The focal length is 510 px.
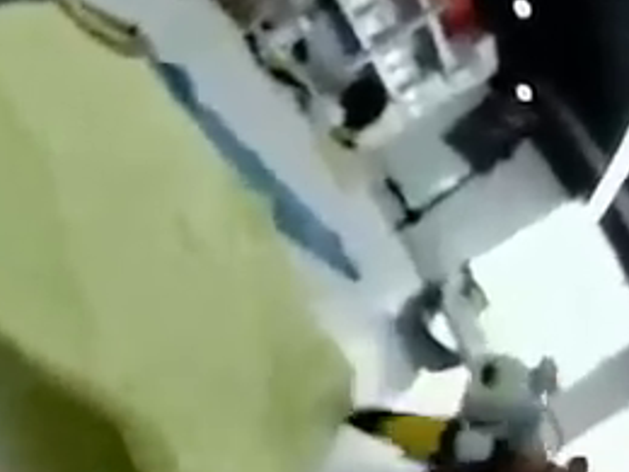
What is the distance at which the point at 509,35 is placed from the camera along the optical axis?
4.94 metres

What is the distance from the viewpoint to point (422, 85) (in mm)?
4828

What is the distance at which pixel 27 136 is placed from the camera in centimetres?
22.4

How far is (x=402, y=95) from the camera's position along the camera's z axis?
4.67m

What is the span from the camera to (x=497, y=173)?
5.72 meters

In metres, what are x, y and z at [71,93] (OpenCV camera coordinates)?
(-0.150, -0.094, 0.292)

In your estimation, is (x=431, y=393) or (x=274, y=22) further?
(x=274, y=22)

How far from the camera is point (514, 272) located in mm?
5405

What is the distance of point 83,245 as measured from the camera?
0.733 ft

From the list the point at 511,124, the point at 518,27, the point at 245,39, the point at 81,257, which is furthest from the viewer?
the point at 518,27

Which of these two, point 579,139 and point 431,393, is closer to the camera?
point 431,393

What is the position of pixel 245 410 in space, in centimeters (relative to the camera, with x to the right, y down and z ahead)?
(-3.6, 9.8, 27.9)

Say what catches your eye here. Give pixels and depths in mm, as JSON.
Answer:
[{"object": "yellow garment", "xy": [112, 269], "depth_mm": 234}]

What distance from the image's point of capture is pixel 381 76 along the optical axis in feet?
13.85

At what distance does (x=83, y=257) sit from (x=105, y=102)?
158 mm

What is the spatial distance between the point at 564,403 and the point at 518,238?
1.84 metres

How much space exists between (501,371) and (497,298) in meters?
5.33

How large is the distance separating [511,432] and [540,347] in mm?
5334
